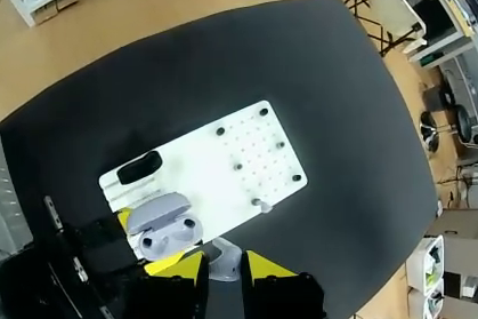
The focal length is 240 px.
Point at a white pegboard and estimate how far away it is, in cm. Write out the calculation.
Pixel: (234, 162)
Opposite edges: (182, 137), (227, 231)
Size in the image = sqrt((227 - 182)**2 + (231 - 137)**2) = 104 px
True size ~ 15.6 cm
Distance from the camera = focal length * true size / size in the image = 240 * 15.6 / 104 = 36.0 cm
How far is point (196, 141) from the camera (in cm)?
35.8
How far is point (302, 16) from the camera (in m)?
0.442
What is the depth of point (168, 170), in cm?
34.3
